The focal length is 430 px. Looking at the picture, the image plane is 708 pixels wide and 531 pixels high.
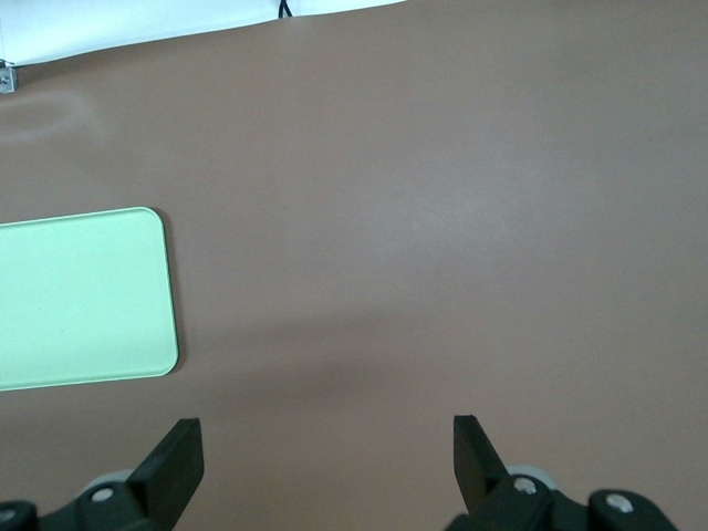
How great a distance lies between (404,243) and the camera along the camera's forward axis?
64.1cm

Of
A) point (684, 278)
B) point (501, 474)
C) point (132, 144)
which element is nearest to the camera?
point (501, 474)

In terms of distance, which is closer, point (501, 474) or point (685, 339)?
point (501, 474)

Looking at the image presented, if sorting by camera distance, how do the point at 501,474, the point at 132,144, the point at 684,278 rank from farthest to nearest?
the point at 132,144 > the point at 684,278 > the point at 501,474

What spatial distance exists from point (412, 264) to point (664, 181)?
1.247 ft

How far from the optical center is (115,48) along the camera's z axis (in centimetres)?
66.8

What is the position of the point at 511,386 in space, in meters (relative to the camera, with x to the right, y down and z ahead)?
(0.230, 0.178, 0.635)

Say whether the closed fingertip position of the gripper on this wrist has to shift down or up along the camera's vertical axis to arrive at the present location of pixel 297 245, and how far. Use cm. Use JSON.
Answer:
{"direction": "up", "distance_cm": 9.4}

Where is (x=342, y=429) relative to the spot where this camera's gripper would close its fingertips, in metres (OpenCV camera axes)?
(-0.011, 0.190, 0.493)

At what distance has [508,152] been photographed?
625 mm

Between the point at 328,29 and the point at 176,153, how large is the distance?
30.0 centimetres

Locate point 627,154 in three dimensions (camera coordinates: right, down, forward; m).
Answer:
(0.391, -0.163, 0.612)

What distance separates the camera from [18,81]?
68.2 cm

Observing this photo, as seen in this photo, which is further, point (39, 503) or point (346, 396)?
point (39, 503)

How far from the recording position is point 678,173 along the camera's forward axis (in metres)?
0.607

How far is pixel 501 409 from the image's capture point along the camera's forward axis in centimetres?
63.7

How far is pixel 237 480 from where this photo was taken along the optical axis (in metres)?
0.673

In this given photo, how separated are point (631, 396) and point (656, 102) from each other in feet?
1.402

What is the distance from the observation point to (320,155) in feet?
2.124

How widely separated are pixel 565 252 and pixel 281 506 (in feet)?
1.911

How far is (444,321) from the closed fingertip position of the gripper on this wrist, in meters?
0.497

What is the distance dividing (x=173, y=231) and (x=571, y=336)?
2.051 feet

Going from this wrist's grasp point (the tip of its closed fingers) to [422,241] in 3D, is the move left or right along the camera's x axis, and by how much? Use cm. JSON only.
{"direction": "right", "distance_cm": 10.8}

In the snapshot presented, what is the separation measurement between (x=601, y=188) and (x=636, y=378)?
0.283 m

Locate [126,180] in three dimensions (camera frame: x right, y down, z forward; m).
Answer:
(-0.364, -0.137, 0.672)

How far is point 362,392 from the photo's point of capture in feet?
2.142

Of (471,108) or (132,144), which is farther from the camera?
(132,144)
